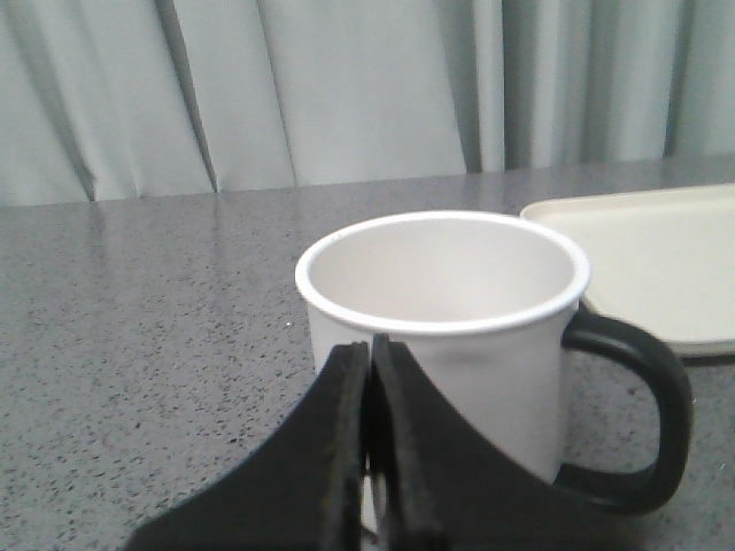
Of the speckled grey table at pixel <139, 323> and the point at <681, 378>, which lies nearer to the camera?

The point at <681, 378>.

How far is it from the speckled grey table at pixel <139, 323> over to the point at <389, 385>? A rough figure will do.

0.29 m.

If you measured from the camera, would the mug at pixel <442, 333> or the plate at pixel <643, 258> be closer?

The mug.

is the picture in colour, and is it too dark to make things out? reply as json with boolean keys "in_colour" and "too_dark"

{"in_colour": true, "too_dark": false}

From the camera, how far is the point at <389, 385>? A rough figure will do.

0.10 m.

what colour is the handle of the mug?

black

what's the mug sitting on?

a grey speckled surface

